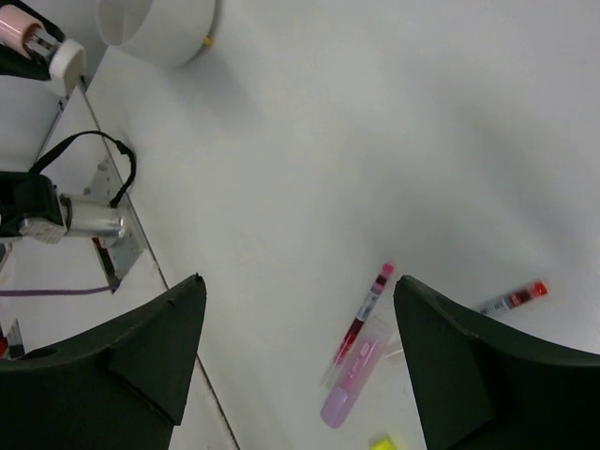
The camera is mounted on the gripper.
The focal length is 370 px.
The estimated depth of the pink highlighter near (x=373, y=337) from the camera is 34 centimeters.
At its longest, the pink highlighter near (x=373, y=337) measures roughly 12 centimeters.
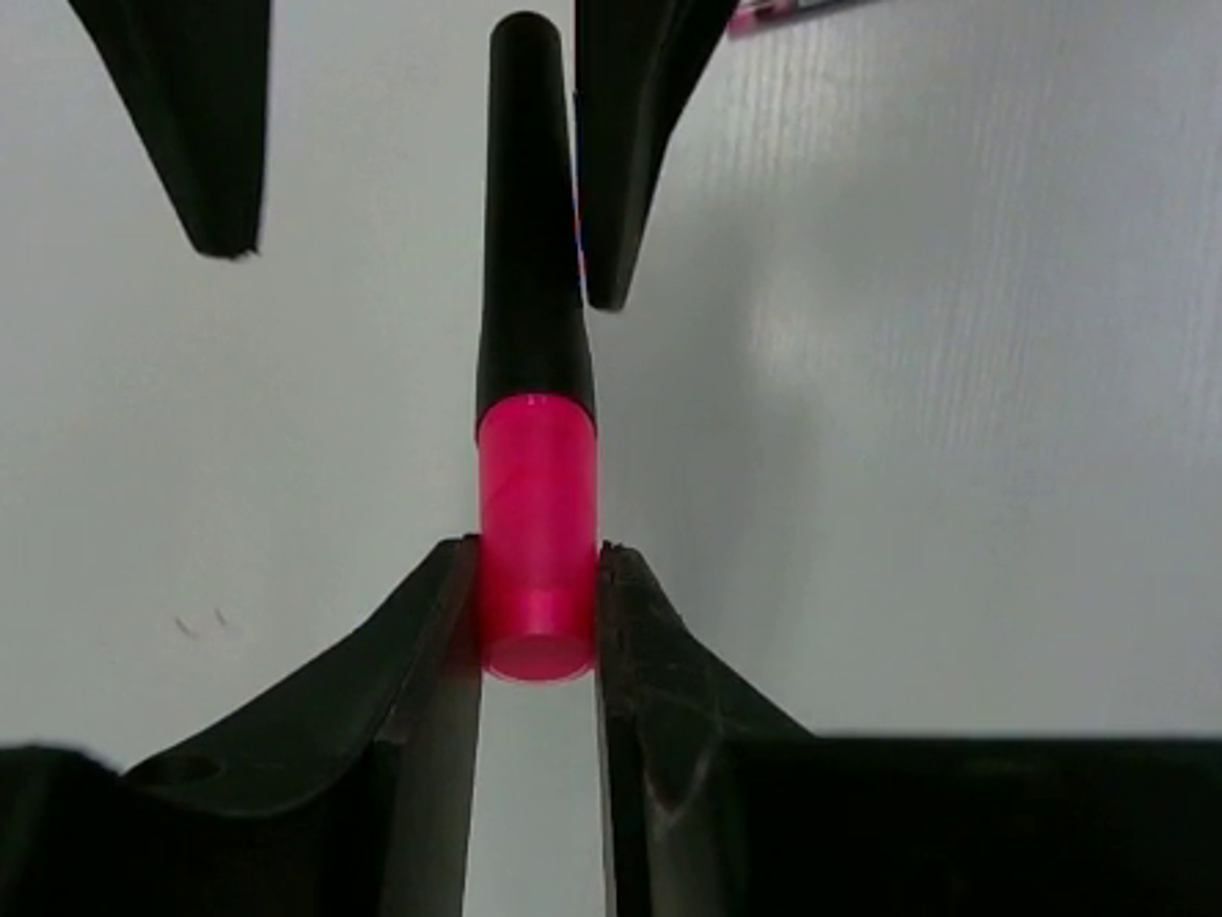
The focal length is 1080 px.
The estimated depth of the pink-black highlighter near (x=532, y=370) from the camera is 15 centimeters.
